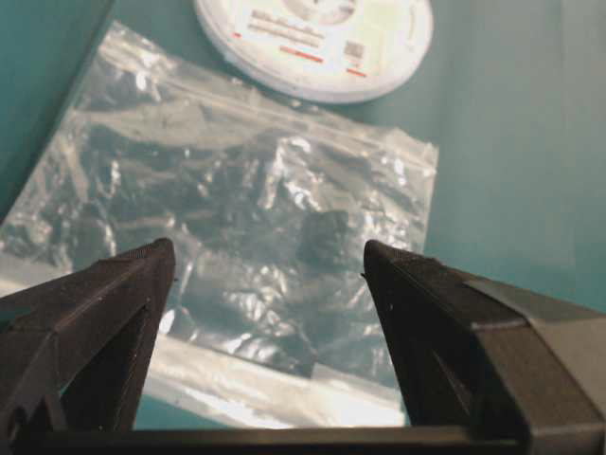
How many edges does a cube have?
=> A cube has twelve edges.
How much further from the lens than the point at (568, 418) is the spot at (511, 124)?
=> by 14.6 inches
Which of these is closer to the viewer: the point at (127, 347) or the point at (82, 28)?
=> The point at (127, 347), by the look of it.
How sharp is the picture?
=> The picture is rather soft and slightly blurry, so the fine print can't be read clearly.
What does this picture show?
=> Two dark gripper fingers are above a clear plastic bag lying on a teal surface, with part of a white round reel at the top.
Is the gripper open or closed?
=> The gripper is open, with a wide gap between its two fingers.
